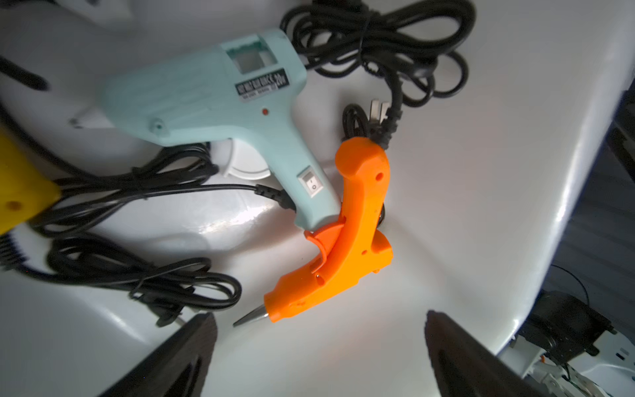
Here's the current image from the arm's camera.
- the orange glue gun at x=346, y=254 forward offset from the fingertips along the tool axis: 5.2 centimetres.
